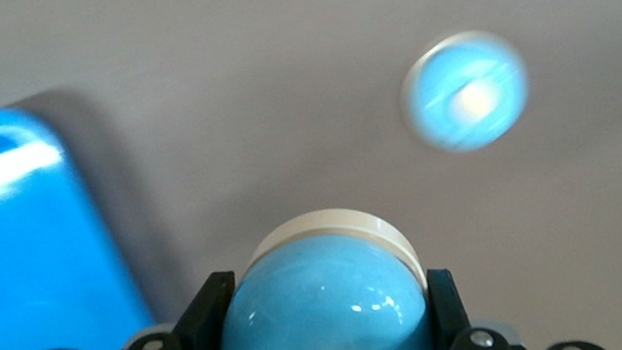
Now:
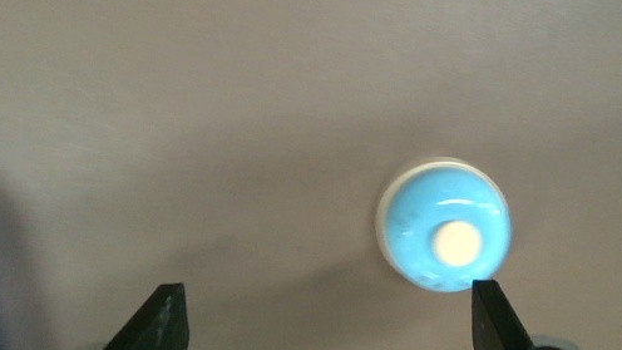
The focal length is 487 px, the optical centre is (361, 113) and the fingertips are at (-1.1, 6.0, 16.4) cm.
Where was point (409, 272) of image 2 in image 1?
[433, 135]
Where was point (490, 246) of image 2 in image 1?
[507, 97]
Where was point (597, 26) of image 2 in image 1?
out of view
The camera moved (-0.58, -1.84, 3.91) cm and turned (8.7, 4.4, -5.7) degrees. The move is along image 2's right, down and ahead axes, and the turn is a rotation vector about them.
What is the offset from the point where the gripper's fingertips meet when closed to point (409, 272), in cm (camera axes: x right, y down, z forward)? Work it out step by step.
In image 1: (433, 135)
Lens distortion: small
Without the rotation = (433, 135) rotated by (-8.7, -4.4, 5.7) degrees = (390, 215)
Parallax in y = 215 - 272 = -57 px
Pixels from centre = 215 - 113 = 102 px
Depth = (focal length · move down - pixels from centre · move ahead) / parallax = (487 · (-1.84) - 102 · 3.91) / (-57) = (-896.08 - 398.82) / (-57) = -1294.9 / (-57) = 22.7 cm
Right of the camera = (x - centre x) · depth / focal length = (409 - 361) · 22.7 / 487 = 2.2 cm
Down from the camera = (y - centre y) · depth / focal length = (272 - 113) · 22.7 / 487 = 7.4 cm
From the fingertips = (right, down, depth) - fingertips = (2.2, 7.4, 22.7) - (-1.1, 6.0, 16.4) = (3.3, 1.4, 6.3) cm
Would the fingertips close on that exact spot? no
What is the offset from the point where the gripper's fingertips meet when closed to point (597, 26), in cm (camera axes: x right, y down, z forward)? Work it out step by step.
In image 1: out of view, so can't triangulate
Depth by eye ≈ 24.7 cm
Right of the camera = (x - centre x) · depth / focal length = (597 - 361) · 24.7 / 487 = 12.0 cm
Down from the camera = (y - centre y) · depth / focal length = (26 - 113) · 24.7 / 487 = -4.4 cm
From the fingertips = (right, down, depth) - fingertips = (12.0, -4.4, 24.7) - (-1.1, 6.0, 16.4) = (13.1, -10.4, 8.3) cm
Would the fingertips close on that exact spot? no
